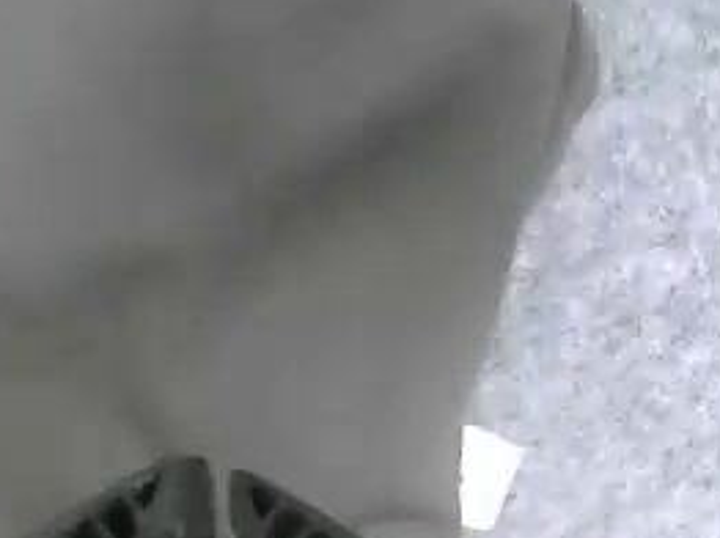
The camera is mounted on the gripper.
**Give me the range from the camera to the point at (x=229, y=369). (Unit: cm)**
Close to 18.3cm.

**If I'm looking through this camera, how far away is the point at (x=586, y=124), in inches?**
About 9.3in.

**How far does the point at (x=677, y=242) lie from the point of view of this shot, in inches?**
The camera is 9.6in from the point at (x=677, y=242).

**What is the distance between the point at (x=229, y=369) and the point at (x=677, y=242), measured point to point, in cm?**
10.2cm or so.

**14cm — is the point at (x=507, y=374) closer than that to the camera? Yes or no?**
No

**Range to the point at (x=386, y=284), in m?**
The depth is 0.192m.

